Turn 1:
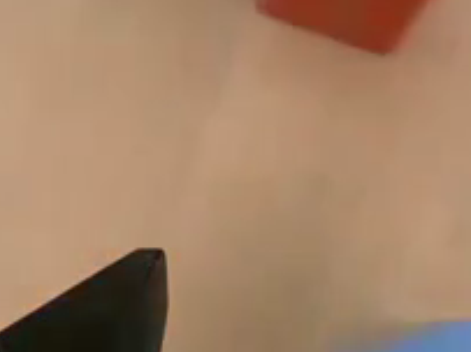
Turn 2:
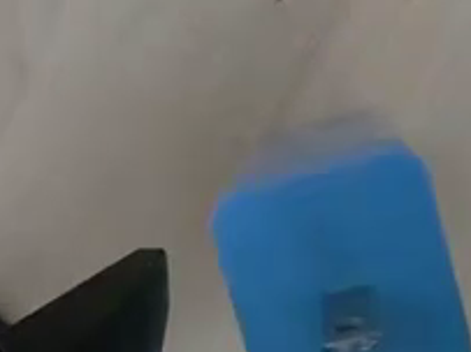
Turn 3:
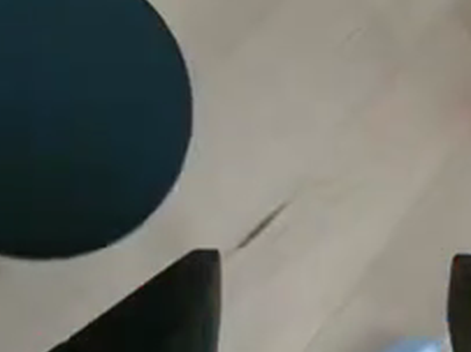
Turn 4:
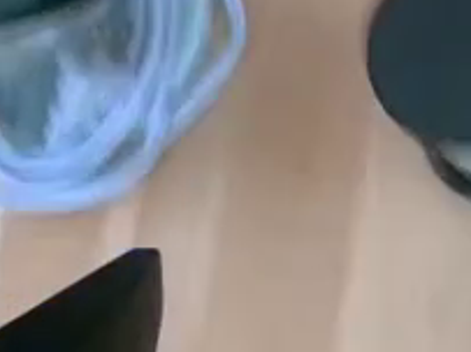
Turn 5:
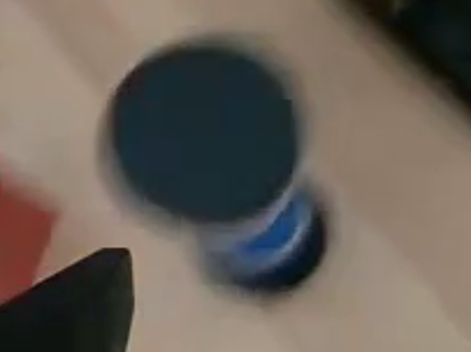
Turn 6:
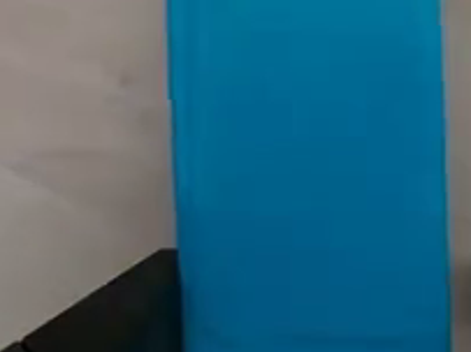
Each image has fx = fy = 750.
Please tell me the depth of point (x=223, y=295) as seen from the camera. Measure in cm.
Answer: roughly 9.3 centimeters
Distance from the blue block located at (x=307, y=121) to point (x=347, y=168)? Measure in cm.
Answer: roughly 0.7 centimeters
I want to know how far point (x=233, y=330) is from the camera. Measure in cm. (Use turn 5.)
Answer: roughly 25.1 centimeters
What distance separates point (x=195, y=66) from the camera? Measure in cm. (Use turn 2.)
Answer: roughly 14.4 centimeters
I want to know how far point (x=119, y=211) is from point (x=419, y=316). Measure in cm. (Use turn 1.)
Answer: roughly 8.9 centimeters
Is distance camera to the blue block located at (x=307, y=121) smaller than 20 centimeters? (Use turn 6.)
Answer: yes
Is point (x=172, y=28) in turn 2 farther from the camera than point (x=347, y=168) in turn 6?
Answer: yes
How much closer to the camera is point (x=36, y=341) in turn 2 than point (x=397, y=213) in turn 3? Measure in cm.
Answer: 20.3 centimeters
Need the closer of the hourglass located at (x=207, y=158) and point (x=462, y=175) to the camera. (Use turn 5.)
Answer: the hourglass located at (x=207, y=158)
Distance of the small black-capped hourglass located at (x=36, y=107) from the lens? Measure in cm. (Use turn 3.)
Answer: roughly 11.1 centimeters
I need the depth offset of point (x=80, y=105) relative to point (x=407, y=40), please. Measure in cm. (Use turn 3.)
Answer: roughly -16.8 centimeters
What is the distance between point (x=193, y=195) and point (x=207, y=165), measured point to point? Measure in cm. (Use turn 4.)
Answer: roughly 1.2 centimeters
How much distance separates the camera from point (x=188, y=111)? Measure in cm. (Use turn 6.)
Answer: roughly 9.1 centimeters
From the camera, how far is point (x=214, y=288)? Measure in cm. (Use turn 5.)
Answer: roughly 25.6 centimeters
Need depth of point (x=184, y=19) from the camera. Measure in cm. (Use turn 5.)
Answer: roughly 29.1 centimeters
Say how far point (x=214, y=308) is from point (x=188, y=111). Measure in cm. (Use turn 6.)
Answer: roughly 2.4 centimeters
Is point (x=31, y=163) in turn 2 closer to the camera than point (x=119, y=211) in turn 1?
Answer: yes
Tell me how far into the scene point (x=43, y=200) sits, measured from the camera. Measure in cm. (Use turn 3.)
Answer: roughly 11.1 centimeters
